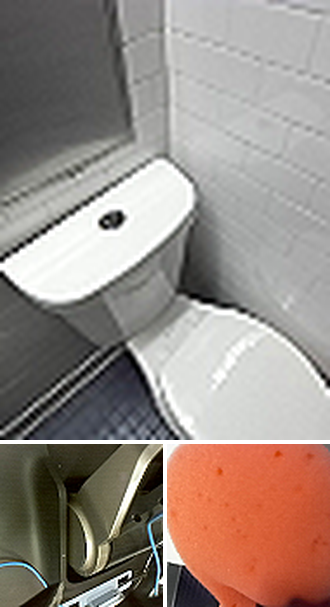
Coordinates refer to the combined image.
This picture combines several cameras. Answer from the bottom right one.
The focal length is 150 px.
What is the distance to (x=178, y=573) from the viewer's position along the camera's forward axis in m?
1.09

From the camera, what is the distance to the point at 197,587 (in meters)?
0.96

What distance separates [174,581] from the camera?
3.596 ft

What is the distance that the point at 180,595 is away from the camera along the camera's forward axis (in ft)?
3.56
